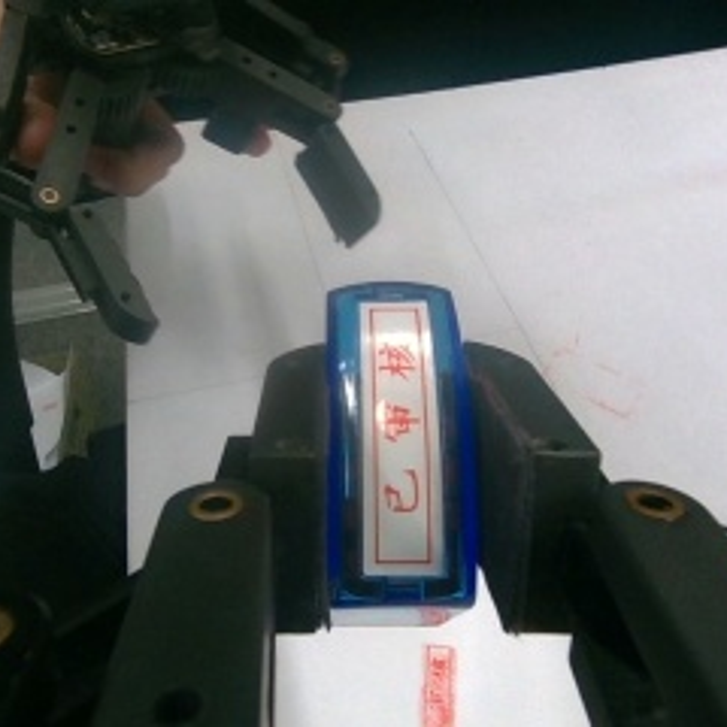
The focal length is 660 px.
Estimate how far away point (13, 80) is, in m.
0.195
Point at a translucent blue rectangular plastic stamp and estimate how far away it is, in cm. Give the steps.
Pixel: (401, 449)
Endpoints: (401, 283), (401, 622)
Span in the image = 622 − 283 = 339 px
Physical span ≈ 4.7 cm
Depth = focal length × physical span / span in the image = 660 × 4.7 / 339 = 9.2 cm
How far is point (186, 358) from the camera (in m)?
0.333
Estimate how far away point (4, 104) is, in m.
0.191
